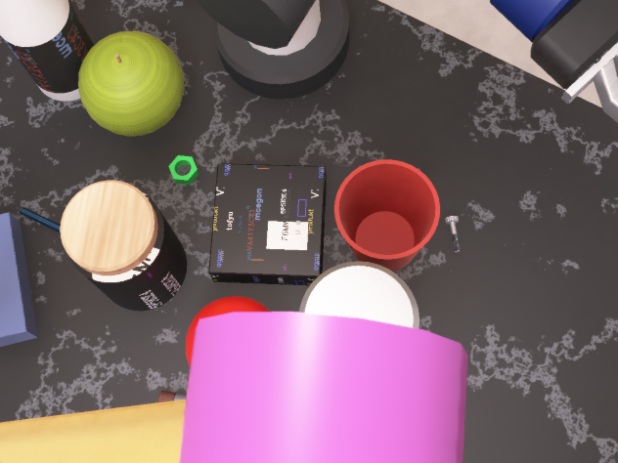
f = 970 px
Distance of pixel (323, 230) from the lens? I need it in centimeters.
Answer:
71.0
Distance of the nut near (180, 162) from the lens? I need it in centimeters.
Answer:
74.2
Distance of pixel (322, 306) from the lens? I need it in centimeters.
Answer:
59.8
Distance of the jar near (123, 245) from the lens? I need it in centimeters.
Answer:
61.2
